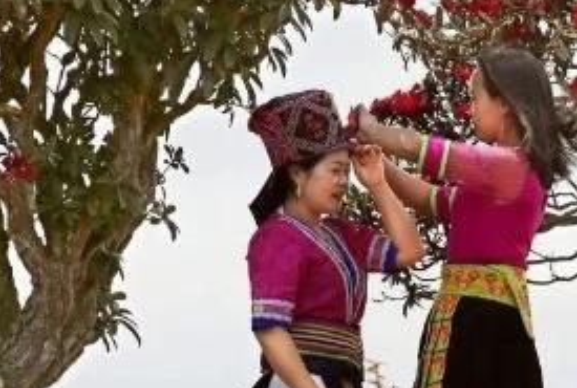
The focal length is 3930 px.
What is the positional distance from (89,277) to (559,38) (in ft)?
26.6

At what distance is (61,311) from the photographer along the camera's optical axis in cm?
1865

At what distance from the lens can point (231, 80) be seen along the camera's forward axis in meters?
19.2

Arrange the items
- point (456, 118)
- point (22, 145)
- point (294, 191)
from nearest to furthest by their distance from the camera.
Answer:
point (294, 191)
point (22, 145)
point (456, 118)

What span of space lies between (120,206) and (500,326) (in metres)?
4.28

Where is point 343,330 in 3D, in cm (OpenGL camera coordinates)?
(20, -49, -1423)

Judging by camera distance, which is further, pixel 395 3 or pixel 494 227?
pixel 395 3

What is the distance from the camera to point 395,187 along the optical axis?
14450 millimetres

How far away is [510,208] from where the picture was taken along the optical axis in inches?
568

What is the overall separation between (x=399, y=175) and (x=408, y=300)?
13242 millimetres

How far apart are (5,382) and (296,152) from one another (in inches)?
178

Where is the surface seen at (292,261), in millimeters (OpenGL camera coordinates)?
(15, -237, -13894)

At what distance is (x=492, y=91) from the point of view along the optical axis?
577 inches

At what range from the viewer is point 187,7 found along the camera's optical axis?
58.0 ft

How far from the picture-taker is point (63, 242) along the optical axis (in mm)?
18506

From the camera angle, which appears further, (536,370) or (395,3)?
(395,3)

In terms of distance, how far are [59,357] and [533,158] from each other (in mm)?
4772

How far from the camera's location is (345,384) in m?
14.2

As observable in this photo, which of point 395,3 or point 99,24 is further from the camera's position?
point 395,3

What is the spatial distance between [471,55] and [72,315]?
28.4 ft

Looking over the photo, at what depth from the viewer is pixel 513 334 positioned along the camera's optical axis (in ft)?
47.1

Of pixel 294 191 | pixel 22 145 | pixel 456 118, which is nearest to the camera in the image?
pixel 294 191

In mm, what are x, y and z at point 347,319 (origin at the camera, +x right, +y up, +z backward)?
(213, -456, -14256)
